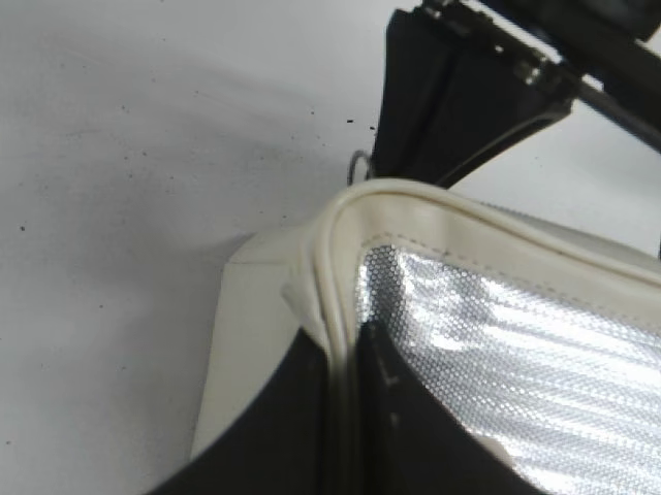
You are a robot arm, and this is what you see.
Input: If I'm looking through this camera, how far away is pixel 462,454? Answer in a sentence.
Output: Pixel 462,454 is at a depth of 0.071 metres.
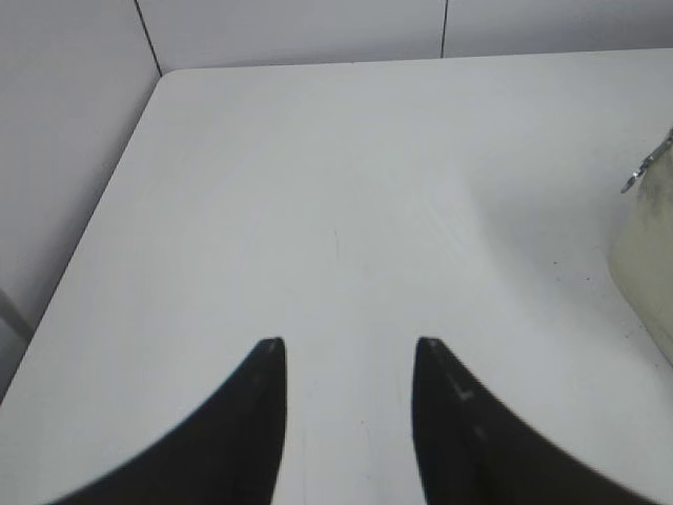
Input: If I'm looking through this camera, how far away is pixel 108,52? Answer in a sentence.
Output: Pixel 108,52 is at a depth of 0.596 metres.
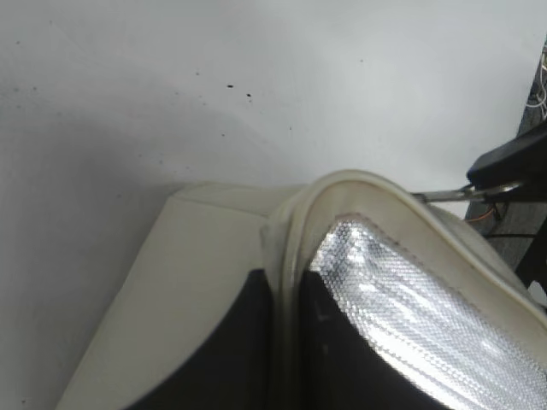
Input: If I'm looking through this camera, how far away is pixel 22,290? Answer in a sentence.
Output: Pixel 22,290 is at a depth of 0.200 metres.
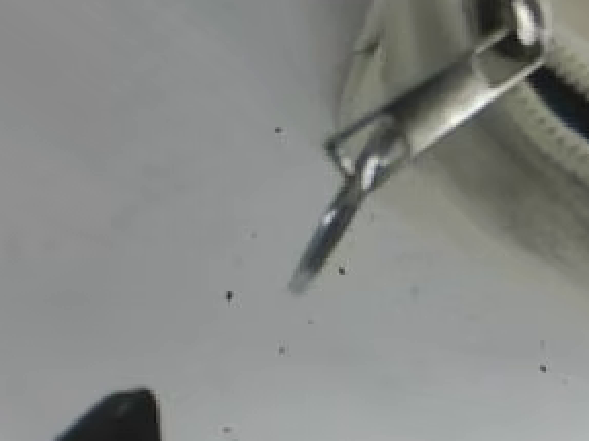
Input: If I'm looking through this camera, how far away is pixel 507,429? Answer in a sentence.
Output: Pixel 507,429 is at a depth of 0.252 metres.
